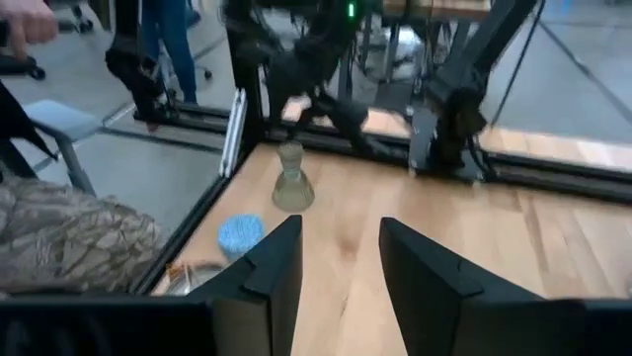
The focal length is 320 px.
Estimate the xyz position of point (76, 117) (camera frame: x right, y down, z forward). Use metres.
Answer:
(-0.700, -0.177, 0.940)

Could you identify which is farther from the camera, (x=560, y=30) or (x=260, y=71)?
(x=560, y=30)

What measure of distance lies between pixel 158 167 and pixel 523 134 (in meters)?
1.73

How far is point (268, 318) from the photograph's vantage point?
0.06 m

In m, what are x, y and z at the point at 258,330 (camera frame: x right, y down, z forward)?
(-0.009, 0.026, 0.054)

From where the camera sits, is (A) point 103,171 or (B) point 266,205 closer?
(B) point 266,205

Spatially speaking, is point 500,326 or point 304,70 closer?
point 500,326

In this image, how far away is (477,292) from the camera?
0.06 metres

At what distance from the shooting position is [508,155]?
1.871 ft

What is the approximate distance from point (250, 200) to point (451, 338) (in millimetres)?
471

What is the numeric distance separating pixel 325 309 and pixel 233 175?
28.8 cm

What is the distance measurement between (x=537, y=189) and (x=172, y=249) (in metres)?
0.58

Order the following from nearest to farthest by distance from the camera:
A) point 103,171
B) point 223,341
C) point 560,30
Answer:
point 223,341
point 103,171
point 560,30

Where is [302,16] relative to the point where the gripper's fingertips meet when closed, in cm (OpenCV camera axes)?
(-2.4, -20.8, 26.9)

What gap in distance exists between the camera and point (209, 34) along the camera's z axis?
11.266 feet

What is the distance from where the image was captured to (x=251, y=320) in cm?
5.0

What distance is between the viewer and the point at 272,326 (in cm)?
6.3

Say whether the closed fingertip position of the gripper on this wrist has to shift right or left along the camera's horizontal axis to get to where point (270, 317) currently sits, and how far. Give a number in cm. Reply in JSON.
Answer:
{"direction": "left", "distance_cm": 1.9}

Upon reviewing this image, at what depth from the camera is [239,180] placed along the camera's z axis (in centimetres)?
55.1

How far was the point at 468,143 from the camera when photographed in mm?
535

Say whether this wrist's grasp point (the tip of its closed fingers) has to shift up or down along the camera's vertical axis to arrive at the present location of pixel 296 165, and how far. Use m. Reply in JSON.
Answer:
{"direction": "up", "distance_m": 0.036}

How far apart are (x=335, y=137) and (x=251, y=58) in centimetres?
22.9

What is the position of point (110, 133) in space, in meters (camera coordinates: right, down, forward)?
(-1.317, -0.285, 2.065)

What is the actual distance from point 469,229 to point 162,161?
5.767 ft

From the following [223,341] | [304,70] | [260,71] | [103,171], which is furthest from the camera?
[103,171]

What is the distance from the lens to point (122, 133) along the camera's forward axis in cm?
206.3

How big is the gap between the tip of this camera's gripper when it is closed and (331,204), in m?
0.40
